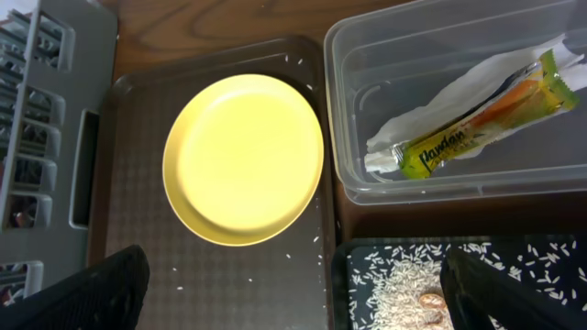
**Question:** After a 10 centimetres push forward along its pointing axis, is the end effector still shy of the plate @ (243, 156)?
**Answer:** yes

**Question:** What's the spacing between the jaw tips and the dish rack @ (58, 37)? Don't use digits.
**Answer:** forty-four centimetres

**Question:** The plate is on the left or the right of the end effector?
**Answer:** left

